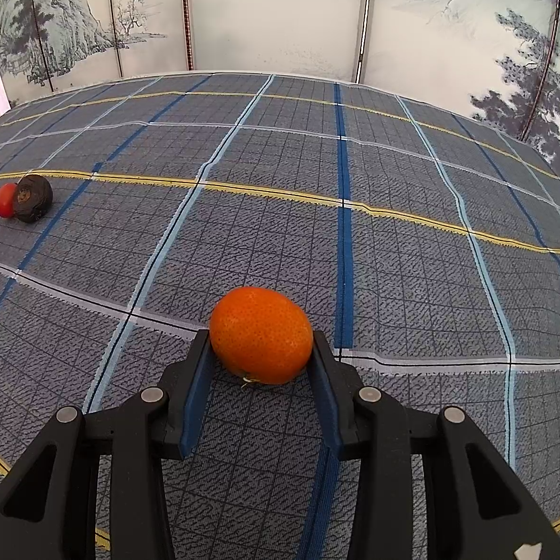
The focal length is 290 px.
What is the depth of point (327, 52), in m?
0.617
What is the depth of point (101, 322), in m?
0.132
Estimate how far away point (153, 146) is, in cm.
24.7
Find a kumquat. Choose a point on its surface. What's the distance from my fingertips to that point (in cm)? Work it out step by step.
Where the fingertips would meet: pixel (262, 345), depth ≈ 12.9 cm
Kumquat: pixel (262, 335), depth ≈ 9.5 cm
Ahead = object depth - fingertip depth = 9.5 - 12.9 = -3.4 cm
Right of the fingertips ≈ -0.1 cm
Down from the fingertips ≈ -1.3 cm
Distance = √(ahead² + right² + down²) = √((-3.4)² + (-0.1)² + (-1.3)²) = 3.6 cm
